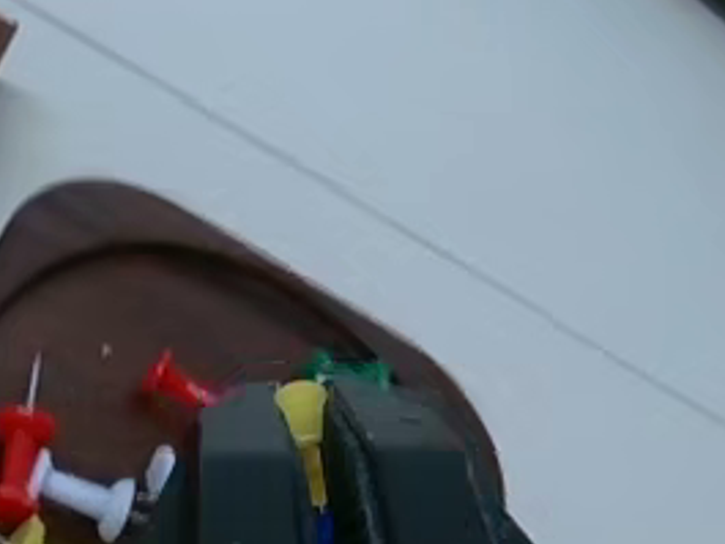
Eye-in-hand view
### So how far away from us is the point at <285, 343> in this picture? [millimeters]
175

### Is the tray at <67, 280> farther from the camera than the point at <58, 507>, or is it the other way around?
tray at <67, 280>

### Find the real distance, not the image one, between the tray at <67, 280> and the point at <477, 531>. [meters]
0.096

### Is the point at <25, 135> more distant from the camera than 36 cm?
no

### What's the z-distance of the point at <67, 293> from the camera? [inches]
5.8

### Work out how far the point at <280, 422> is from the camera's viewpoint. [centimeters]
8.2

